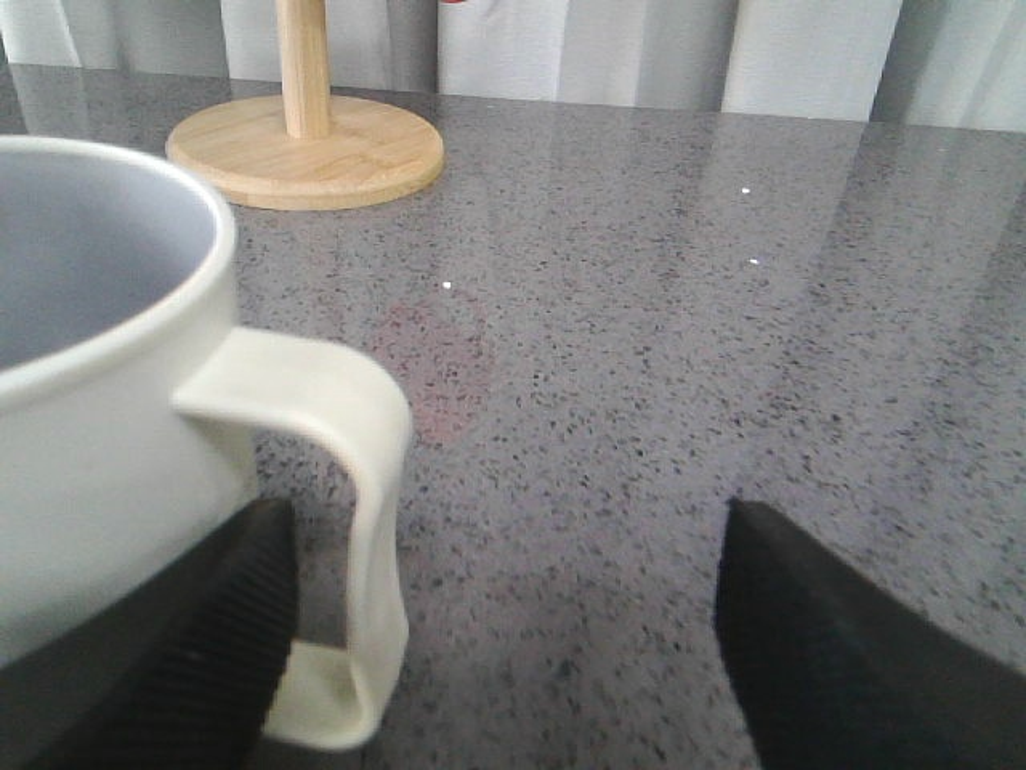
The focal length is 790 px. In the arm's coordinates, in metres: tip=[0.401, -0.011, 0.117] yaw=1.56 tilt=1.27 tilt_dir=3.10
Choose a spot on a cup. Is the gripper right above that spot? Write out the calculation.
Cup: pixel (137, 385)
Where the gripper would land: (506, 769)
Gap right in the image: about -0.049 m
Gap up in the image: about 0.001 m
Image right, in the arm's axes = (cos(yaw), sin(yaw)) = (cos(1.56), sin(1.56)) = (0.011, 1.000)
Image up, in the arm's axes = (-sin(yaw), cos(yaw)) = (-1.000, 0.011)
Move = gap right * image right + gap up * image up = -0.049 * (0.011, 1.000) + 0.001 * (-1.000, 0.011) = (-0.002, -0.049) m
Goal = tip + move = (0.401, -0.011) + (-0.002, -0.049) = (0.399, -0.060) m
Distance to move = sqrt((-0.002)^2 + (-0.049)^2) = 0.049 m
Lined up (within 0.02 m)? 0.049 >= 0.02, so no
